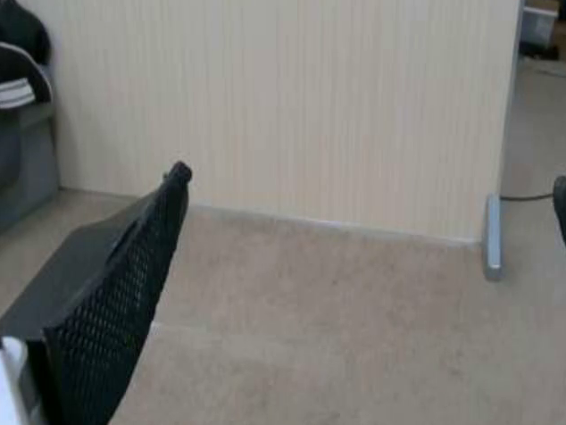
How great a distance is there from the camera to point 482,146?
3.202 feet

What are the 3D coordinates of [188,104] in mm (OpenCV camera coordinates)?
(-236, -207, 1153)

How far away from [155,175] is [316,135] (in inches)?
18.16

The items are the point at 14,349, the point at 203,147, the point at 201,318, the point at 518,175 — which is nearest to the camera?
the point at 14,349

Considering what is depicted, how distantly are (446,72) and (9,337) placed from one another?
1007mm

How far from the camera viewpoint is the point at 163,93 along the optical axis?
45.87 inches

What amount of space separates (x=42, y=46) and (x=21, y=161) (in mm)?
226

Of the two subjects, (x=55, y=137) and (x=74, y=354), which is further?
(x=55, y=137)

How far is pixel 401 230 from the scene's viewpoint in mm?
1087

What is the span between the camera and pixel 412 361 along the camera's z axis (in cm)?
74.6

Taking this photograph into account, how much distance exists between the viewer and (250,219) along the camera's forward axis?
1.176 m

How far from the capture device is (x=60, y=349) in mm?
75

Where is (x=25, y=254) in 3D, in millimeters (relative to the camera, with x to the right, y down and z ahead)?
(-579, 70, 1076)

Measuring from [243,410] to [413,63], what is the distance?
665 millimetres

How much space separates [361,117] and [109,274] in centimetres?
99.4

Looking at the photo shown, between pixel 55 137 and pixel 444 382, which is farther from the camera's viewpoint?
pixel 55 137

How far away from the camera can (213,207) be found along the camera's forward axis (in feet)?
3.999

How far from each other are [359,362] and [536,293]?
0.435 metres

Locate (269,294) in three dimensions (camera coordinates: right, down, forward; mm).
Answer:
(-25, 127, 920)

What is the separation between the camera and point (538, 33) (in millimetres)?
3063

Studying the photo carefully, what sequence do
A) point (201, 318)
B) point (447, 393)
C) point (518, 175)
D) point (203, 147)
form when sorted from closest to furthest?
point (447, 393) → point (201, 318) → point (203, 147) → point (518, 175)

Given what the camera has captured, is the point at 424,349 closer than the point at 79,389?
No

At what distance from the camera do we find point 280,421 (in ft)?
2.186
